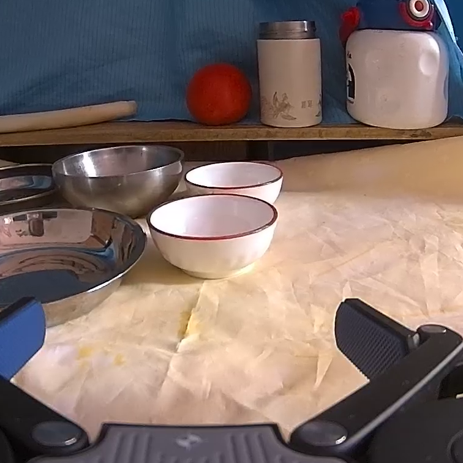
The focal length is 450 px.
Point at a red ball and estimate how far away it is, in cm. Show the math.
Position in the image: (218, 95)
Opposite edges: (185, 94), (252, 94)
Span in the image = 252 − 185 = 67 px
True span ≈ 7.3 cm
Distance from the camera = focal length × true span / span in the image = 450 × 7.3 / 67 = 49.0 cm
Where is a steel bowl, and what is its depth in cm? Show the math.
Position in the image: (117, 177)
Opposite edges: (56, 184), (180, 179)
Span in the image = √((180 − 56)² + (184 − 179)²) = 124 px
True span ≈ 11.1 cm
Distance from the camera = focal length × true span / span in the image = 450 × 11.1 / 124 = 40.3 cm
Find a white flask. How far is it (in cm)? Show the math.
Position in the image: (289, 73)
Opposite edges: (258, 75), (322, 73)
Span in the image = √((322 − 258)² + (75 − 73)²) = 64 px
True span ≈ 6.8 cm
Distance from the camera = focal length × true span / span in the image = 450 × 6.8 / 64 = 47.8 cm
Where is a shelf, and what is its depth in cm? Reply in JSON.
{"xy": [215, 135], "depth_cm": 48.5}
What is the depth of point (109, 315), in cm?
25.6
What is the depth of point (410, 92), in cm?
41.4
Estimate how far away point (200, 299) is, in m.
0.270
